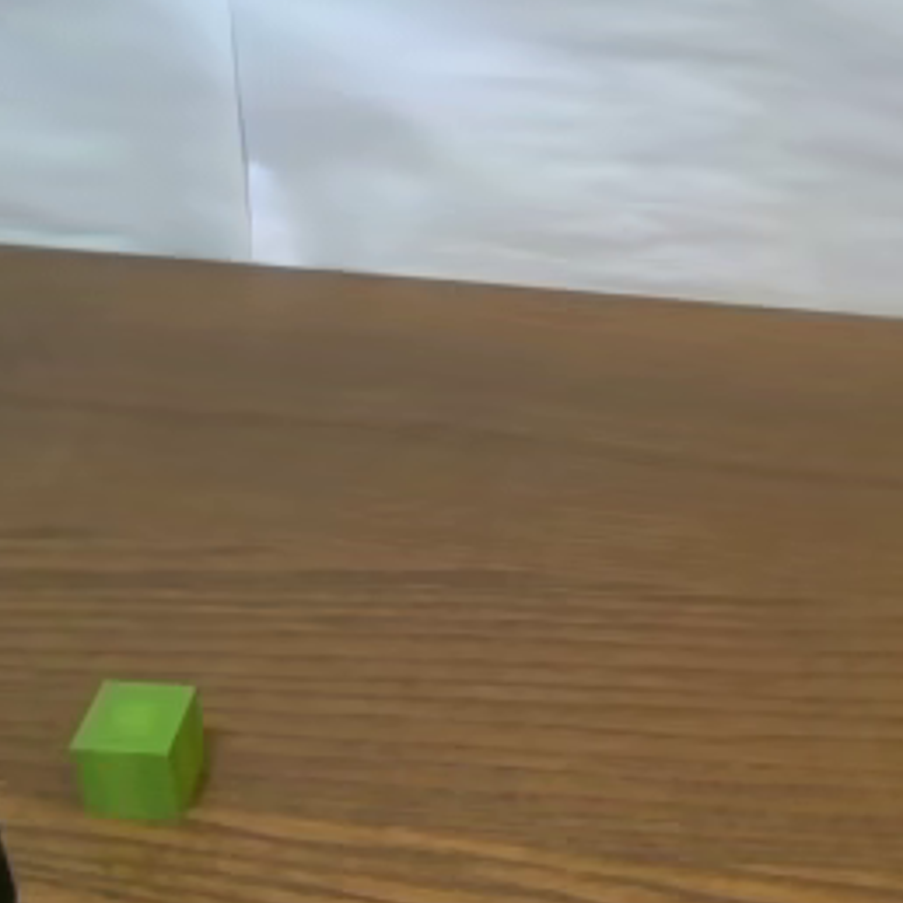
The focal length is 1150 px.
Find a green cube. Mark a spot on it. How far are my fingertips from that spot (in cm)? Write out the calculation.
Where the fingertips would meet: pixel (565, 861), depth ≈ 9.9 cm
Green cube: pixel (134, 747), depth ≈ 30.5 cm
Ahead = object depth - fingertip depth = 30.5 - 9.9 = 20.6 cm
Right of the fingertips ≈ -11.4 cm
Down from the fingertips ≈ 3.3 cm
Distance = √(ahead² + right² + down²) = √(20.6² + (-11.4)² + 3.3²) = 23.8 cm
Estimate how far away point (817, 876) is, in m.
0.311
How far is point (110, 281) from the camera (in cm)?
61.5
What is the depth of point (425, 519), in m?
0.446
